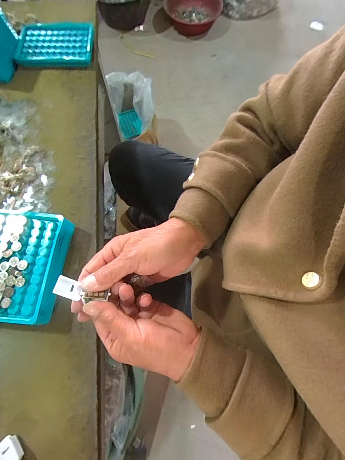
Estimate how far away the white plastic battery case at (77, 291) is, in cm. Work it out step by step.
Opposite edges: (55, 284), (108, 300)
True span ~ 5.7 cm
Span in pixels = sqrt((108 - 55)**2 + (300 - 284)**2) = 55 px
Focal length ~ 230 px
Distance = focal length * true span / span in pixels = 230 * 5.7 / 55 = 23.8 cm
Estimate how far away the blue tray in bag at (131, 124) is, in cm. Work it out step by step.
Opposite edges: (126, 110), (134, 138)
True span ~ 12.7 cm
Span in pixels = sqrt((134 - 126)**2 + (138 - 110)**2) = 29 px
Distance = focal length * true span / span in pixels = 230 * 12.7 / 29 = 100.7 cm
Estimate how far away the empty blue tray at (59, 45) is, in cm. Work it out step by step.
Opposite edges: (17, 45), (93, 45)
True span ~ 14.2 cm
Span in pixels = 93 - 17 = 76 px
Distance = focal length * true span / span in pixels = 230 * 14.2 / 76 = 43.0 cm
